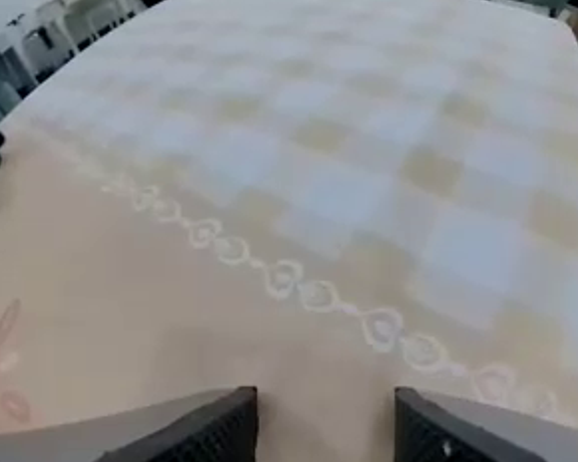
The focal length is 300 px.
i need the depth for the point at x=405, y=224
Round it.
6 inches.
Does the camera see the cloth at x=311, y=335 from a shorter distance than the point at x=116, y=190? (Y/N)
Y.
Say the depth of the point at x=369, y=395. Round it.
4 inches.
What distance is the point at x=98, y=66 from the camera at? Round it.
15 inches.
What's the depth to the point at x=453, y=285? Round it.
5 inches.
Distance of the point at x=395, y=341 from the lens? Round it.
5 inches.
